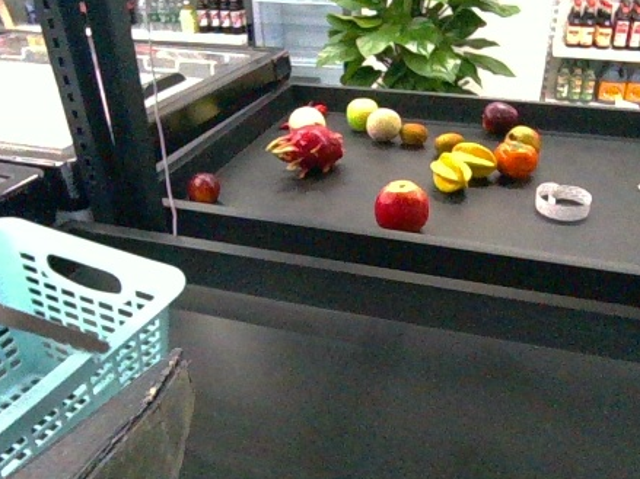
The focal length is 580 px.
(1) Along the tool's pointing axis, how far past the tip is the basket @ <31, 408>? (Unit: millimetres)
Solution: 225
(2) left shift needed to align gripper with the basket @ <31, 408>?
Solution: Yes.
